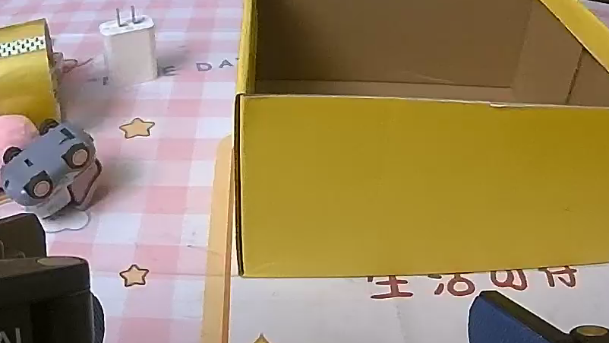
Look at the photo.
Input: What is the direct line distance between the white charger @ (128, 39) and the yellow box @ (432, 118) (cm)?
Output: 28.8 cm.
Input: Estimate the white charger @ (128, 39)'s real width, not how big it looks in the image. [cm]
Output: 4.2 cm.
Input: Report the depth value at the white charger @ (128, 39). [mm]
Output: 445 mm.
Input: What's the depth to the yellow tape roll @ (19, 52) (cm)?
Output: 36.0 cm.
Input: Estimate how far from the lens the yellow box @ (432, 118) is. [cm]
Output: 24.7 cm.
